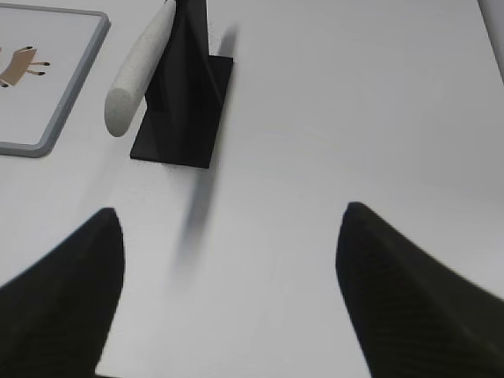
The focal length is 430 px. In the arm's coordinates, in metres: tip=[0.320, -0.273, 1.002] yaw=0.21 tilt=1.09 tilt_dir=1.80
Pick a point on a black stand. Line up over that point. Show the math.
Black stand: at (185, 88)
Spot straight below the gripper: below the picture
Gap right in the picture ~ -0.045 m
Gap up in the picture ~ 0.238 m
Picture right, in the arm's axes = (cos(yaw), sin(yaw)) = (cos(0.21), sin(0.21)) = (0.978, 0.208)
Picture up, in the arm's axes = (-sin(yaw), cos(yaw)) = (-0.208, 0.978)
Move = gap right * picture right + gap up * picture up = -0.045 * (0.978, 0.208) + 0.238 * (-0.208, 0.978) = (-0.094, 0.223) m
Goal = tip + move = (0.320, -0.273) + (-0.094, 0.223) = (0.226, -0.050) m
Distance to move = sqrt((-0.094)**2 + 0.223**2) = 0.242 m
Lined up before moving (within 0.02 m)? 0.242 >= 0.02, so no
